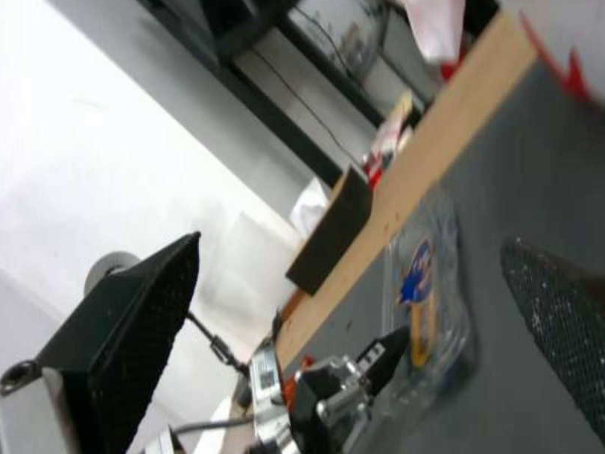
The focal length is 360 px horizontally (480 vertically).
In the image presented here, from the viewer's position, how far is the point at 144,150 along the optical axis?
0.95 meters

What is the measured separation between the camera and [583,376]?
3.20 inches

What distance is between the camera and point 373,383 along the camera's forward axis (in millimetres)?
315

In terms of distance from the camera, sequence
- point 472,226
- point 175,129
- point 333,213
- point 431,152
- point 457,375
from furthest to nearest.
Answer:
point 175,129 → point 333,213 → point 431,152 → point 472,226 → point 457,375

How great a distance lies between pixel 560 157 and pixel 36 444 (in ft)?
1.29

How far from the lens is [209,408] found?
1.34 meters

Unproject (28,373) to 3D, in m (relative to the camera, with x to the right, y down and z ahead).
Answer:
(-0.051, 0.020, 0.069)

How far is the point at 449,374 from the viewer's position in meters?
0.32

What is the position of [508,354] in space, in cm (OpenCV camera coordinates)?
(15.9, 7.4, 26.9)

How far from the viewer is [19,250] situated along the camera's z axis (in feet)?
3.98

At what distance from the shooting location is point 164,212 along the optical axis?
1019 mm

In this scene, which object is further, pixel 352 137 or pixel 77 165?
pixel 352 137

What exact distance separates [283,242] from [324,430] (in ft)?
2.10

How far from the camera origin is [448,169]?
53.3cm

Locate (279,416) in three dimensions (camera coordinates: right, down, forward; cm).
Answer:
(-1.9, 11.8, 30.1)

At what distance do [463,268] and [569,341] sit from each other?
0.31 m

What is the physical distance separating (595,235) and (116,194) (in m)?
1.08

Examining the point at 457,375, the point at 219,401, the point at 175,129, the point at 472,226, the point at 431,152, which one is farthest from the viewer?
the point at 219,401

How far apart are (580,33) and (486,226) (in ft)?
0.65

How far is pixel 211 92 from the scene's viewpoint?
1028mm

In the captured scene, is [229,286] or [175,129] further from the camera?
[229,286]

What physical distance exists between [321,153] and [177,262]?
0.92m

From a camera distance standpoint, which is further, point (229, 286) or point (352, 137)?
point (352, 137)
